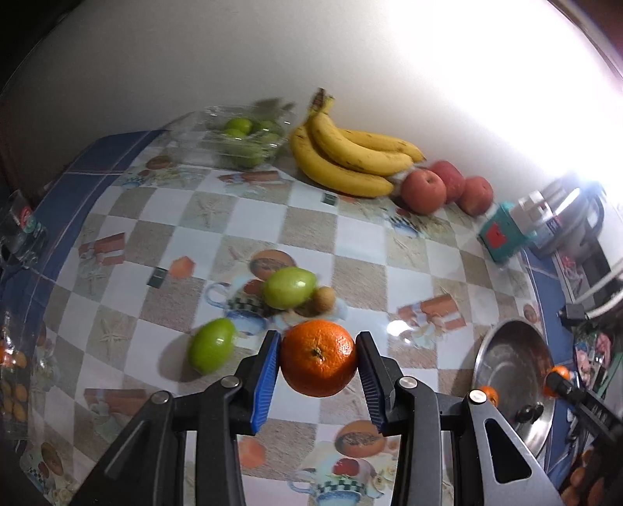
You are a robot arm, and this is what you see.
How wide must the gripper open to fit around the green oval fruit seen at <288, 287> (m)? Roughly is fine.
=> About 0.05 m
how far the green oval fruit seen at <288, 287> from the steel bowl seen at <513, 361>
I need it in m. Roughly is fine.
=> About 0.35 m
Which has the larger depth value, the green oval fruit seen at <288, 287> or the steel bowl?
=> The steel bowl
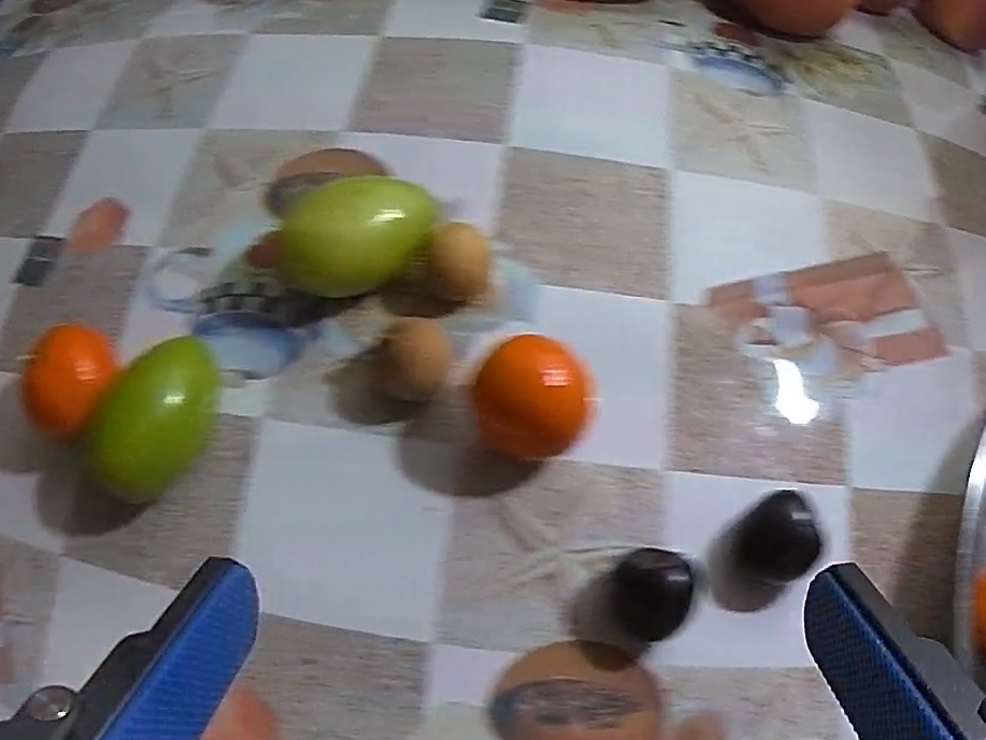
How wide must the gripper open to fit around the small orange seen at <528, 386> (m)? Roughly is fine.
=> About 0.03 m
